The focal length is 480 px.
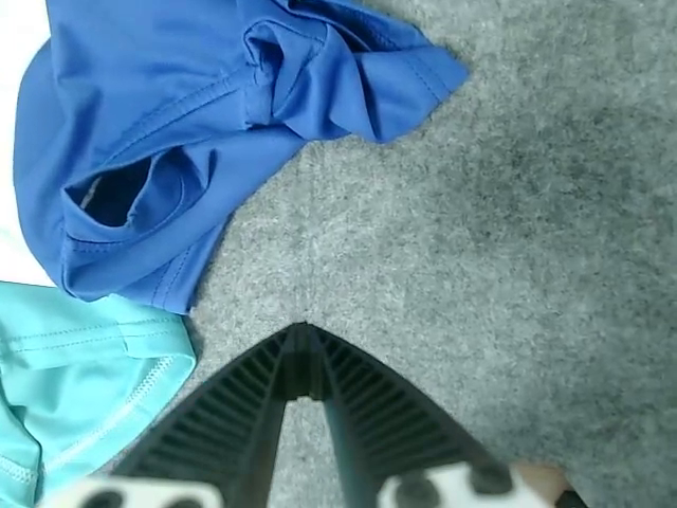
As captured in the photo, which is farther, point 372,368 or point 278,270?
point 278,270

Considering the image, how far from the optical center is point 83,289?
0.708ft

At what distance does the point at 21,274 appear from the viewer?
9.40 inches

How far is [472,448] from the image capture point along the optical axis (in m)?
0.08

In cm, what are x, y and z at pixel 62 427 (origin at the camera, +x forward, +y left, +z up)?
(25.8, 14.8, -9.3)

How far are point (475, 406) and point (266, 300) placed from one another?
111mm

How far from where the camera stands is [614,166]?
0.675 ft

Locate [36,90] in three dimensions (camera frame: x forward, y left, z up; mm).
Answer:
(218, 137, 75)

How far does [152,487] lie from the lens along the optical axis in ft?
0.25

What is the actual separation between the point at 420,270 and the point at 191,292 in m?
0.11

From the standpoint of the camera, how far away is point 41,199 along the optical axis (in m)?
0.21

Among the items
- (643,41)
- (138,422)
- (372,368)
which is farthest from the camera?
(138,422)

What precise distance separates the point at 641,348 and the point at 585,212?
6.4cm

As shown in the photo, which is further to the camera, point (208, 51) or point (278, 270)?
point (278, 270)

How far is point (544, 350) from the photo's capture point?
214mm

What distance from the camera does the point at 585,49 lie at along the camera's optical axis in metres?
0.20

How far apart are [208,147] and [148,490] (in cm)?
17.0
